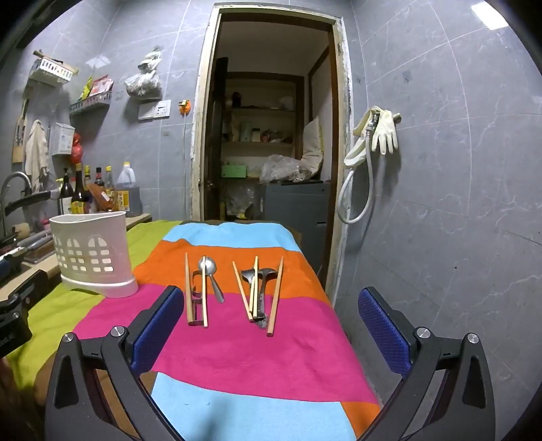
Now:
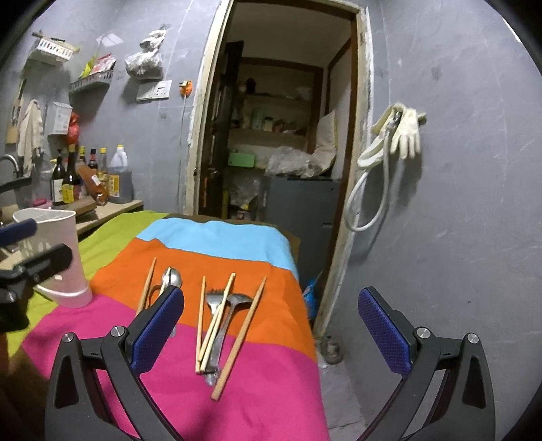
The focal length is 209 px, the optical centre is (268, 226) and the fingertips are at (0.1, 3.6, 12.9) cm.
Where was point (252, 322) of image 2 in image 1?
[282, 286]
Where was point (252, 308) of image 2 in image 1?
[279, 277]
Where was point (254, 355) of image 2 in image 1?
[290, 305]
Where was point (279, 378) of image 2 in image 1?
[314, 318]
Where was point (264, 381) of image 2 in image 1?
[303, 320]
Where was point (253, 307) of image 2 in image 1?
[279, 277]
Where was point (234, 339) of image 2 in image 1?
[272, 296]
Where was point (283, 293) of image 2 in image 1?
[299, 266]
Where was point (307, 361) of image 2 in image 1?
[329, 308]
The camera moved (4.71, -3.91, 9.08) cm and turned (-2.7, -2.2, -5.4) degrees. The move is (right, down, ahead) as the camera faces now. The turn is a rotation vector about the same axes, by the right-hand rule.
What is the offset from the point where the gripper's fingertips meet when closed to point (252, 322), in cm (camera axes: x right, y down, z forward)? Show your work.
Same point in image 1: (282, 286)
Lens distortion: too large to triangulate
Depth by eye ≈ 25.1 cm
Right of the camera ≈ -2.1 cm
Down from the camera ≈ 12.5 cm
Offset = (right, down, depth) − fingertips = (-2.1, 12.5, 25.1) − (0.1, 3.6, 12.9) = (-2.2, 8.9, 12.2) cm
Between the fingers? no
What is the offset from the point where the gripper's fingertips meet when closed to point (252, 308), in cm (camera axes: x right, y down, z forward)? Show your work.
Same point in image 1: (279, 277)
Lens distortion: too large to triangulate
Depth by eye ≈ 26.5 cm
Right of the camera ≈ -2.2 cm
Down from the camera ≈ 11.0 cm
Offset = (right, down, depth) − fingertips = (-2.2, 11.0, 26.5) − (0.1, 3.6, 12.9) = (-2.3, 7.4, 13.6) cm
Between the fingers? no
